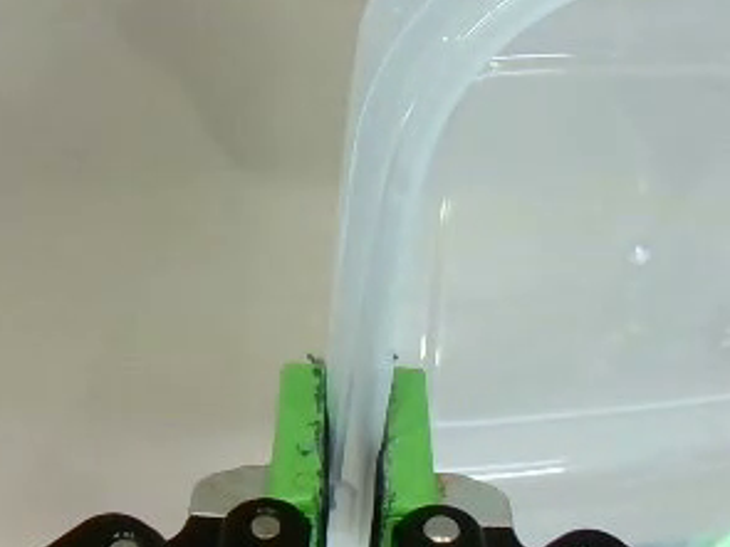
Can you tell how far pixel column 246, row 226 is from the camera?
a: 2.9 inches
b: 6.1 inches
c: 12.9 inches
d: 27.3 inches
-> c: 12.9 inches
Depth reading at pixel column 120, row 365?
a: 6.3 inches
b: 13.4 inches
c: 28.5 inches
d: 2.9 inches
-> b: 13.4 inches
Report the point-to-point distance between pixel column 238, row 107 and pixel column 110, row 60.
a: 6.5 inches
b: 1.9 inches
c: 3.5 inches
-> b: 1.9 inches
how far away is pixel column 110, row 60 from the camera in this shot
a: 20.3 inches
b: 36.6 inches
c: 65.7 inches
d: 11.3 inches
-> d: 11.3 inches
